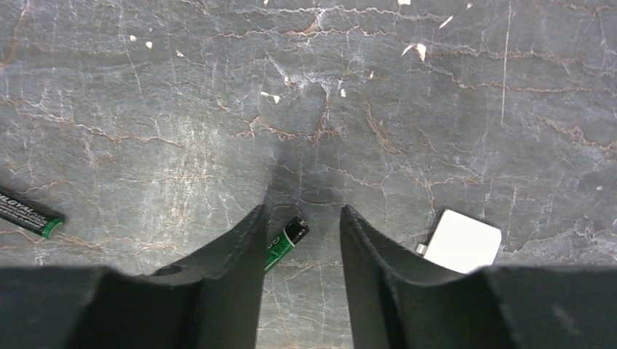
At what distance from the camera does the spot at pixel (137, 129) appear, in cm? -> about 14.3cm
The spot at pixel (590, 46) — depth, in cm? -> about 15.4cm
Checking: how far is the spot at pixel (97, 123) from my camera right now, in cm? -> about 14.2cm
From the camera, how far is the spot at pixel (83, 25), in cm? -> about 13.5cm
